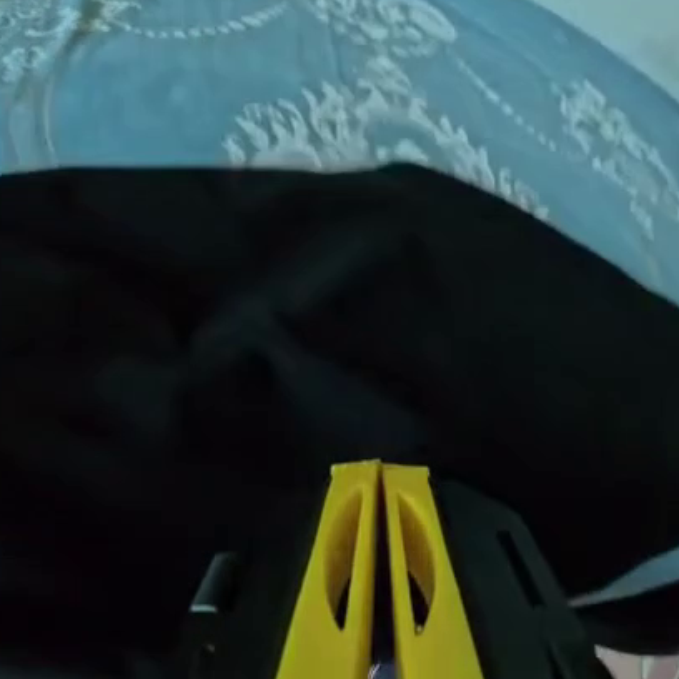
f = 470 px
(1) How far off is the point at (386, 180) from whoever took this picture?
Solution: 44.7 cm
(2) Which sits closer to the camera, the point at (641, 125) or the point at (79, 413), in this frame?
Solution: the point at (79, 413)
(3) Looking at this photo, is the point at (413, 215) or the point at (420, 148) farther from where the picture was taken?
Solution: the point at (420, 148)
(4) For this image, determine the depth of the point at (258, 361).
Solution: 31.5 cm
(5) What's the camera depth reading for the point at (202, 268)?
Solution: 33.5 cm
